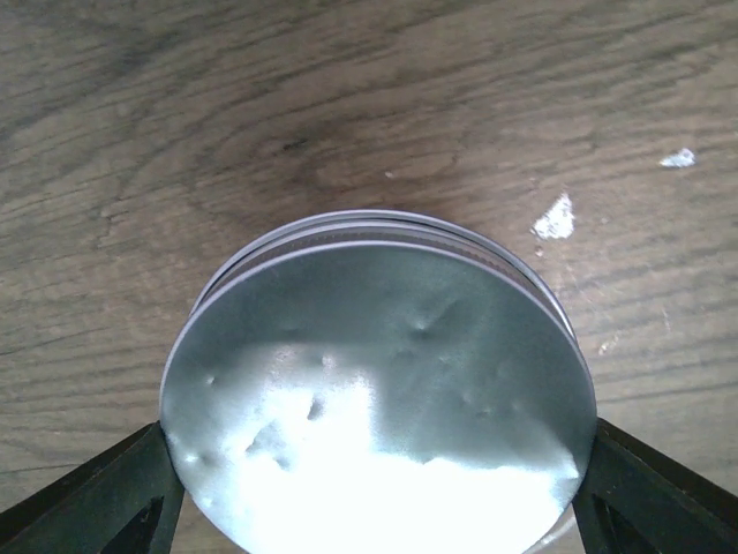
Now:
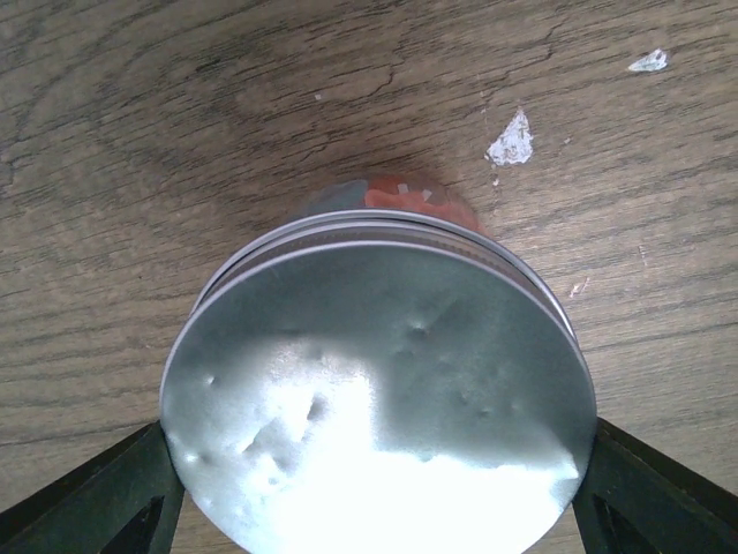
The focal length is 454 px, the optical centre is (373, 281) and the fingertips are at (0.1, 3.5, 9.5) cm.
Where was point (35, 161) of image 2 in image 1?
[131, 217]
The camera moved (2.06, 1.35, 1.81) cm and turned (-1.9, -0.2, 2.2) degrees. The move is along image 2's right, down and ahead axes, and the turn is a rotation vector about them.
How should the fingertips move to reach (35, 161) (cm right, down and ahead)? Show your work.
In image 1: (131, 217)
Lens distortion: small
Without the rotation = (131, 217) rotated by (1.9, 0.2, -2.2) degrees = (129, 211)
Shift in x = 129 - 35 = 94 px
Pixels from centre = 129 - 373 = -244 px
Depth = (focal length * move right - pixels from centre * move ahead) / shift = (454 * 2.06 - (-244) * 1.81) / 94 = (935.24 - (-441.64)) / 94 = 1376.88 / 94 = 14.6 cm
Right of the camera ~ -11.0 cm
Down from the camera ~ -3.9 cm
Offset = (right, down, depth) - fingertips = (-11.0, -3.9, 14.6) - (0.1, 3.5, 9.5) = (-11.1, -7.4, 5.1) cm
Would closing now pinch that exact spot? no
